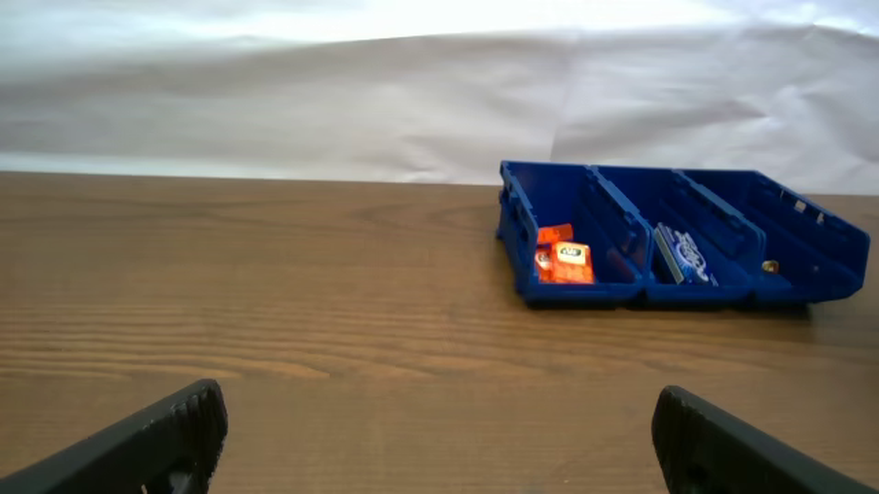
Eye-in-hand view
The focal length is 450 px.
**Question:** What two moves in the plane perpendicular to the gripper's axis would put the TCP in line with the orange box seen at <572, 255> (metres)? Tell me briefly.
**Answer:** Move 0.112 m to the right and 0.117 m down.

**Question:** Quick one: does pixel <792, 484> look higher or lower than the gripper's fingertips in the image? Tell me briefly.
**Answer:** In the image, pixel <792, 484> appears lower than the gripper's fingertips.

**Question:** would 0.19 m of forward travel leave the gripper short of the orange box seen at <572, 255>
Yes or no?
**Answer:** yes

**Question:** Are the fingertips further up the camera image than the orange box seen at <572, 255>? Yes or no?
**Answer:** No.

